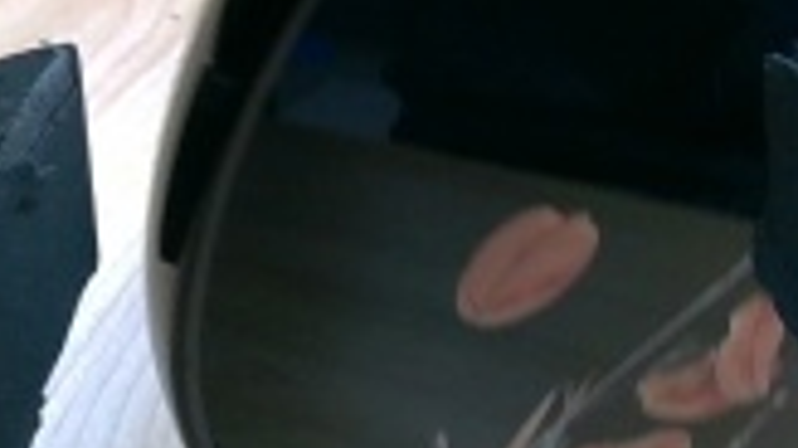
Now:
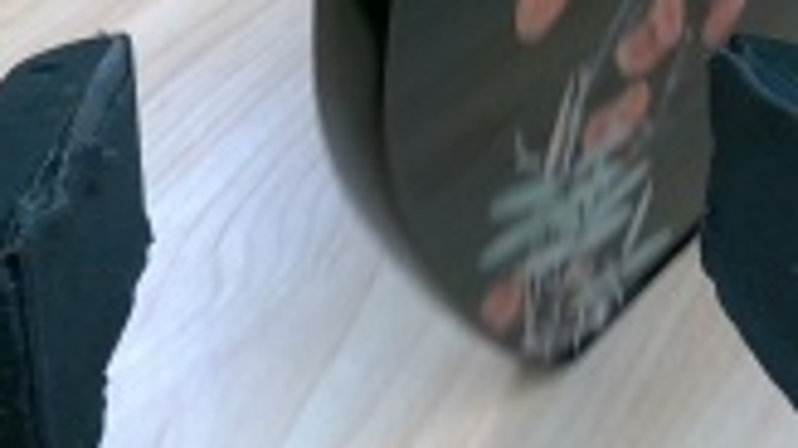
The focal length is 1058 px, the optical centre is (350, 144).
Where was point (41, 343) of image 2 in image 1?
on the gripper
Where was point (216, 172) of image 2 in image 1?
out of view
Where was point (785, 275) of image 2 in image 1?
on the gripper
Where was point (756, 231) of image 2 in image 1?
on the gripper
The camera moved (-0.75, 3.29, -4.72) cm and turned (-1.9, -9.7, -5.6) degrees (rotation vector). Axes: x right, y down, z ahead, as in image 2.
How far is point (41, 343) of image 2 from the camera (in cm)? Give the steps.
Match in image 1: it moves with the camera, so can't triangulate
Estimated depth ≈ 7.7 cm
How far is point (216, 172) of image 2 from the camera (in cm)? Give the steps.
Match in image 1: out of view, so can't triangulate
Estimated depth ≈ 26.9 cm
